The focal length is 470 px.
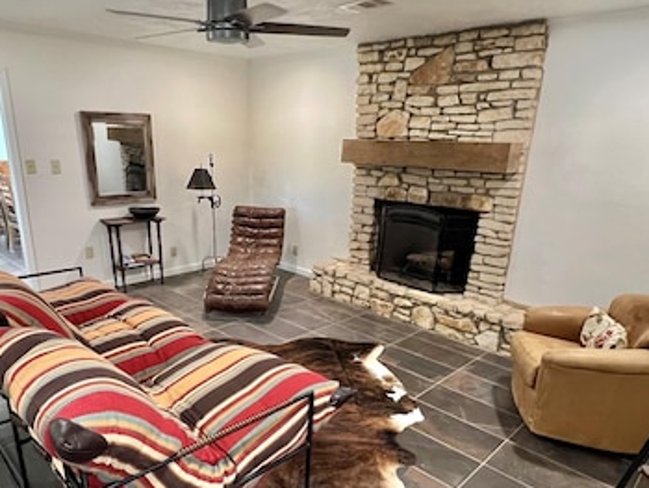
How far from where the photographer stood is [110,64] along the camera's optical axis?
454cm

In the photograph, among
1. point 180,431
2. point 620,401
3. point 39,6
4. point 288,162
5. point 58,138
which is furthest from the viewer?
point 288,162

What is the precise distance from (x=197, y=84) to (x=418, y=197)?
8.97 feet

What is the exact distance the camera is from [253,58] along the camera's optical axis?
18.4 ft

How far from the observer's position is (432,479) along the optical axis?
85.2 inches

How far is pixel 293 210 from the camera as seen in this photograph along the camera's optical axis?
5640 mm

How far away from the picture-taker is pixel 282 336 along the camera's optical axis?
12.3 ft

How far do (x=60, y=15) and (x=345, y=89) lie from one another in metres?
2.58

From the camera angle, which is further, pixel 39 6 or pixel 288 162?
pixel 288 162

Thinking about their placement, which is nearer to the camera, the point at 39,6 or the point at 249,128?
the point at 39,6

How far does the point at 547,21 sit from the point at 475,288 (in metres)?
2.02

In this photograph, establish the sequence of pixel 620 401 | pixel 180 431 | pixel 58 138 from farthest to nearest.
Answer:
pixel 58 138 > pixel 620 401 > pixel 180 431

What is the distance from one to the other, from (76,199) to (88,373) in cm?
375

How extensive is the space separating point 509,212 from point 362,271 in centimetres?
146

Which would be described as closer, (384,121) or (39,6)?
(39,6)

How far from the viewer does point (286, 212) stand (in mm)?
5649

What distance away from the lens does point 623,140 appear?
3452 mm

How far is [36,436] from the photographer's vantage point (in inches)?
42.4

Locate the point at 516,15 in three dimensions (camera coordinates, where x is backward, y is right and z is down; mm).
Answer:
(-3581, 1284, -1526)

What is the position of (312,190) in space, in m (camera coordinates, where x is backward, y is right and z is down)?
(-5.40, -0.17, -0.56)

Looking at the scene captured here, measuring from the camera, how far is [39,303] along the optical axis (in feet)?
6.24

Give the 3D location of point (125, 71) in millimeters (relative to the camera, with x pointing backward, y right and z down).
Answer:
(-4649, -1976, -1646)

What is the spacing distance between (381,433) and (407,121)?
2876 mm
